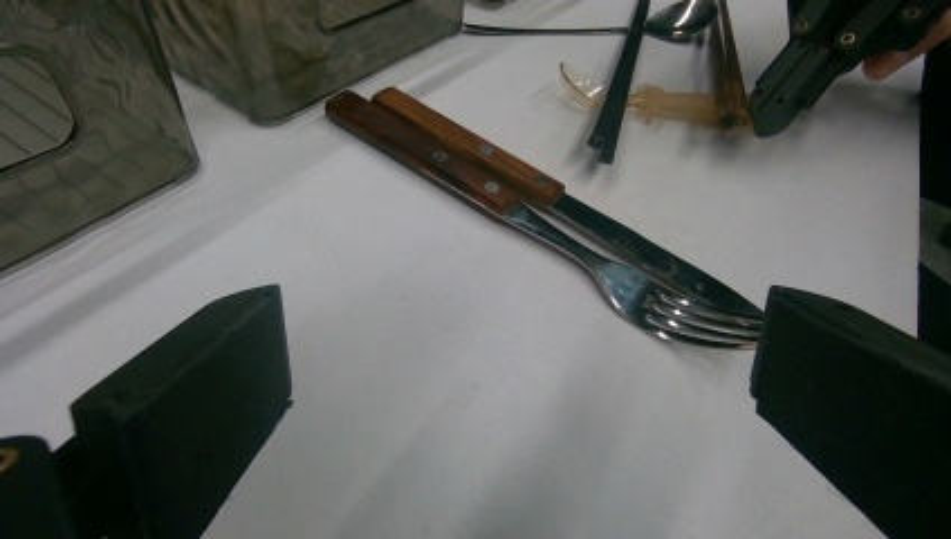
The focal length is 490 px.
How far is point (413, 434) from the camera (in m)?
0.14
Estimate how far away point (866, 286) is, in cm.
20.4
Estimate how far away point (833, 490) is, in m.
0.14
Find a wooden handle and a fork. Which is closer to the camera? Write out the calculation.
Wooden handle: pixel (516, 174), depth ≈ 20.2 cm
Fork: pixel (658, 308), depth ≈ 17.5 cm
Depths: 17.5 < 20.2
Closer to the camera: fork
